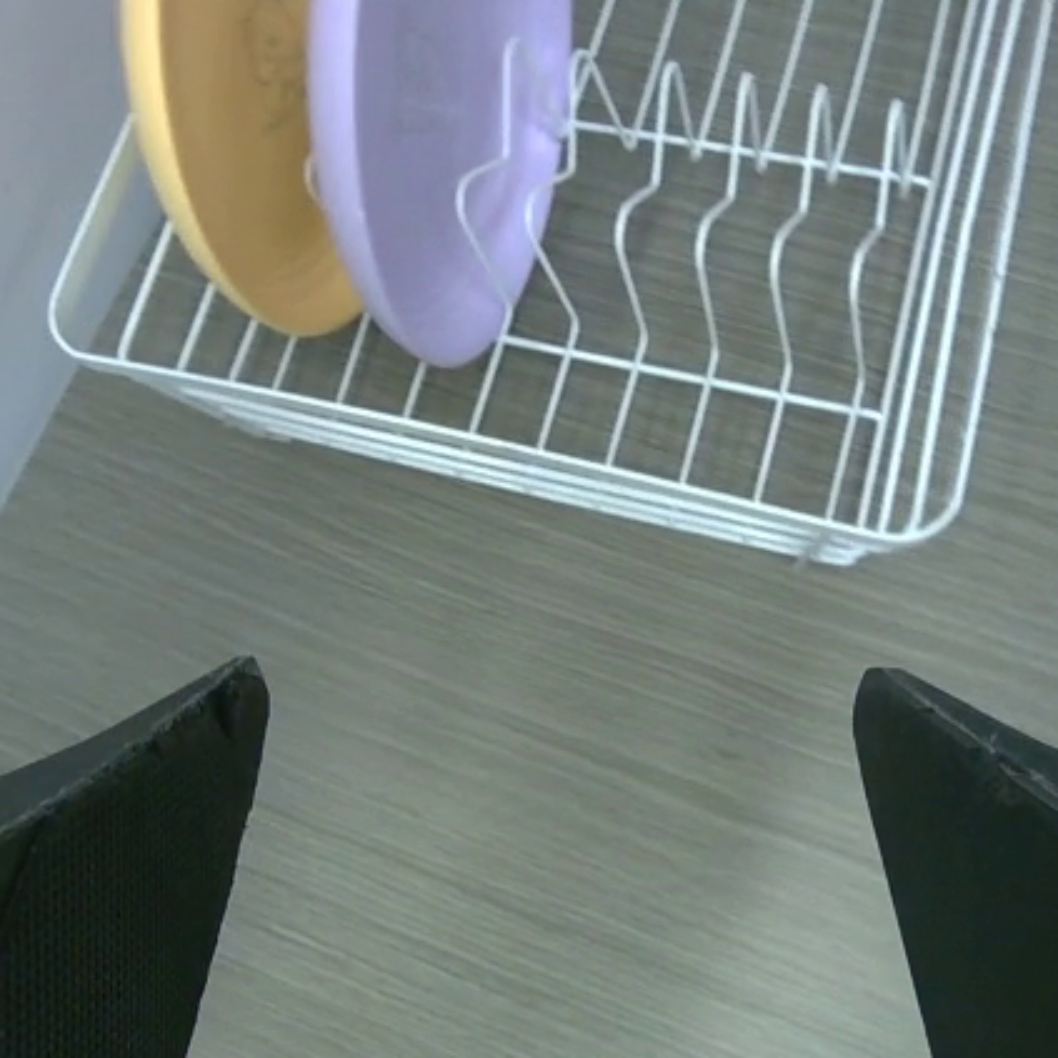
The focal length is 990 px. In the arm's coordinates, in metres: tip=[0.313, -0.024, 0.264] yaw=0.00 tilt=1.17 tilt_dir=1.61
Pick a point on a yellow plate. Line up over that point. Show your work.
Yellow plate: at (216, 31)
Going straight down, the gripper lands at: (626, 794)
Gap right in the picture ≈ -0.127 m
Gap up in the picture ≈ 0.235 m
Picture right, in the arm's axes = (cos(yaw), sin(yaw)) = (cos(0.00), sin(0.00)) = (1.000, 0.000)
Picture up, in the arm's axes = (-sin(yaw), cos(yaw)) = (0.000, 1.000)
Move = gap right * picture right + gap up * picture up = -0.127 * (1.000, 0.000) + 0.235 * (0.000, 1.000) = (-0.127, 0.235) m
Target = tip + move = (0.313, -0.024) + (-0.127, 0.235) = (0.186, 0.211) m
Distance to move = sqrt((-0.127)^2 + 0.235^2) = 0.267 m
Lined up already (within 0.02 m)? 0.267 >= 0.02, so no
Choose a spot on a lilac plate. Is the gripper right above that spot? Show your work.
Lilac plate: at (408, 98)
Going straight down, the gripper lands at: (626, 794)
Gap right in the picture ≈ -0.062 m
Gap up in the picture ≈ 0.209 m
Picture right, in the arm's axes = (cos(yaw), sin(yaw)) = (cos(0.00), sin(0.00)) = (1.000, 0.000)
Picture up, in the arm's axes = (-sin(yaw), cos(yaw)) = (0.000, 1.000)
Move = gap right * picture right + gap up * picture up = -0.062 * (1.000, 0.000) + 0.209 * (0.000, 1.000) = (-0.062, 0.209) m
Target = tip + move = (0.313, -0.024) + (-0.062, 0.209) = (0.251, 0.185) m
Distance to move = sqrt((-0.062)^2 + 0.209^2) = 0.218 m
Lined up (within 0.02 m)? 0.218 >= 0.02, so no
